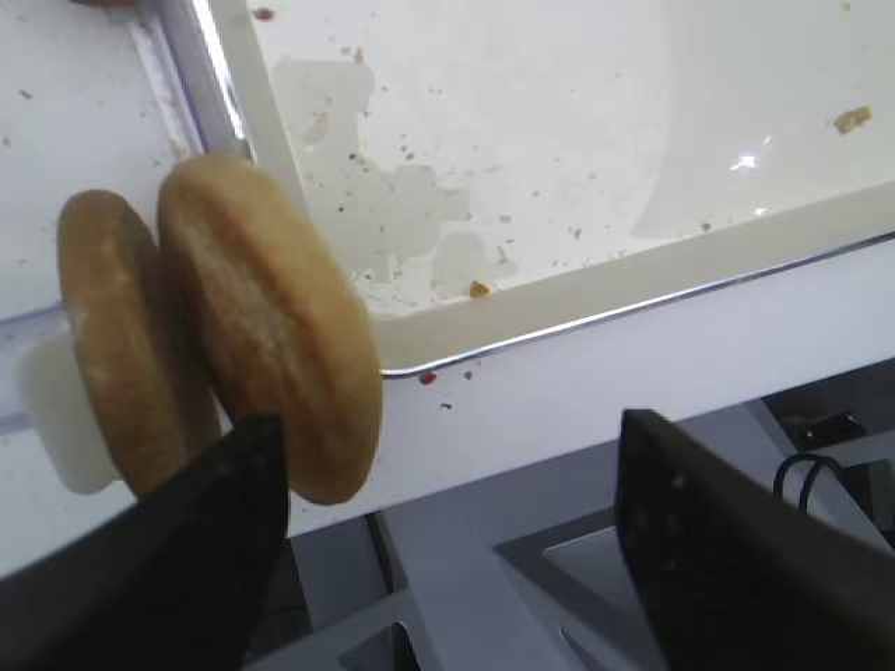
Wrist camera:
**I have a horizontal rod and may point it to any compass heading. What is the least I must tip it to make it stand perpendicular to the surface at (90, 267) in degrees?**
45°

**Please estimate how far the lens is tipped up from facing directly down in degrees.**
23°

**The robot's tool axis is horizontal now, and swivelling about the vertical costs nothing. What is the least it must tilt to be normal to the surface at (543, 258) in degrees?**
88°

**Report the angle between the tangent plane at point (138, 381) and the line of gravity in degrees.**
73°

